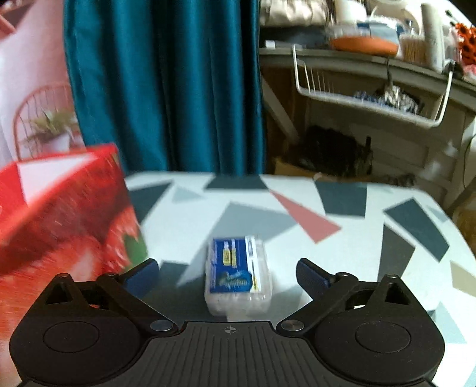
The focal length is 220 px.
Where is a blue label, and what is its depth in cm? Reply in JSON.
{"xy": [238, 277], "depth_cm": 18.1}
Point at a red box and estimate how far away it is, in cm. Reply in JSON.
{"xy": [68, 208], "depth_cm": 12.5}
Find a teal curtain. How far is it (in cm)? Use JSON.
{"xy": [164, 89], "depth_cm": 39.5}
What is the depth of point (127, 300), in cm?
6.7
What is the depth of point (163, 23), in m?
0.315
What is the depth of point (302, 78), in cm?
45.8
